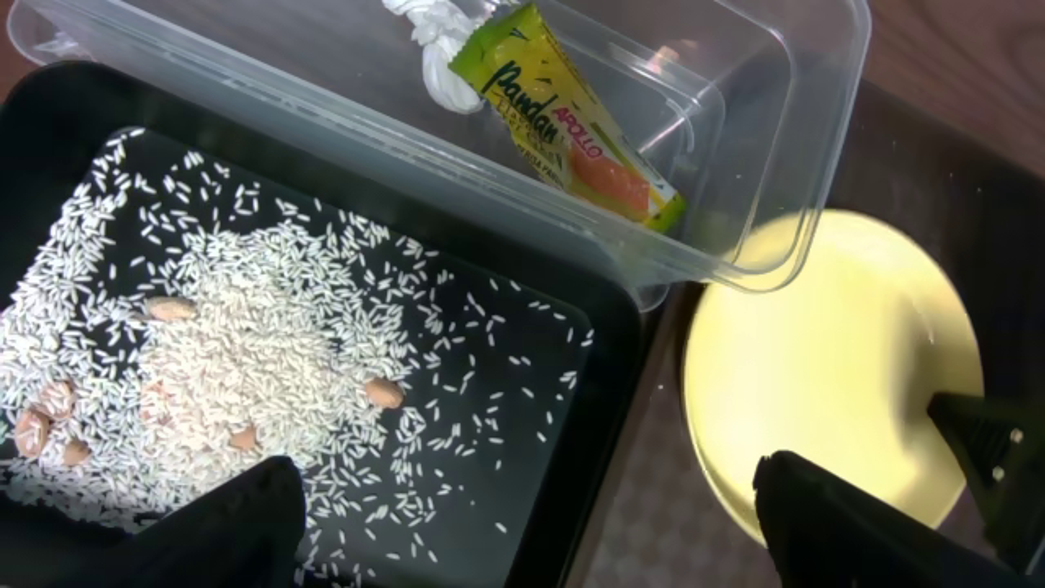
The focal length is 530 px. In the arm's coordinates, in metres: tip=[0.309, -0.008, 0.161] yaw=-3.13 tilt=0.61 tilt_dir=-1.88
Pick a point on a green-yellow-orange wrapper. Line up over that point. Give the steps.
Green-yellow-orange wrapper: at (572, 138)
Where the gripper would land: (446, 402)
Offset right in the picture ≈ 0.054 m
Offset up in the picture ≈ 0.128 m
Picture right, in the arm's axes = (cos(yaw), sin(yaw)) = (cos(-3.13), sin(-3.13)) = (-1.000, -0.012)
Picture up, in the arm's axes = (-sin(yaw), cos(yaw)) = (0.012, -1.000)
Move = offset right × picture right + offset up × picture up = 0.054 × (-1.000, -0.012) + 0.128 × (0.012, -1.000) = (-0.052, -0.129) m
Goal = tip + move = (0.309, -0.008) + (-0.052, -0.129) = (0.257, -0.137) m
Distance to move = √((-0.052)² + (-0.129)²) = 0.139 m
Lined up before the move (within 0.02 m)? 0.139 ≥ 0.02, so no
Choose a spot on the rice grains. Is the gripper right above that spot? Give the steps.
Rice grains: at (231, 345)
Where the gripper would land: (446, 402)
Offset right in the picture ≈ -0.099 m
Offset up in the picture ≈ 0.026 m
Picture right, in the arm's axes = (cos(yaw), sin(yaw)) = (cos(-3.13), sin(-3.13)) = (-1.000, -0.012)
Picture up, in the arm's axes = (-sin(yaw), cos(yaw)) = (0.012, -1.000)
Move = offset right × picture right + offset up × picture up = -0.099 × (-1.000, -0.012) + 0.026 × (0.012, -1.000) = (0.099, -0.025) m
Goal = tip + move = (0.309, -0.008) + (0.099, -0.025) = (0.408, -0.033) m
Distance to move = √(0.099² + (-0.025)²) = 0.102 m
Lined up (within 0.02 m)? 0.102 ≥ 0.02, so no
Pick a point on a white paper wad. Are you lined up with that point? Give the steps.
White paper wad: at (433, 35)
Where the gripper would land: (446, 402)
Offset right in the picture ≈ -0.013 m
Offset up in the picture ≈ 0.174 m
Picture right, in the arm's axes = (cos(yaw), sin(yaw)) = (cos(-3.13), sin(-3.13)) = (-1.000, -0.012)
Picture up, in the arm's axes = (-sin(yaw), cos(yaw)) = (0.012, -1.000)
Move = offset right × picture right + offset up × picture up = -0.013 × (-1.000, -0.012) + 0.174 × (0.012, -1.000) = (0.015, -0.174) m
Goal = tip + move = (0.309, -0.008) + (0.015, -0.174) = (0.324, -0.182) m
Distance to move = √(0.015² + (-0.174)²) = 0.175 m
Lined up (within 0.02 m)? 0.175 ≥ 0.02, so no
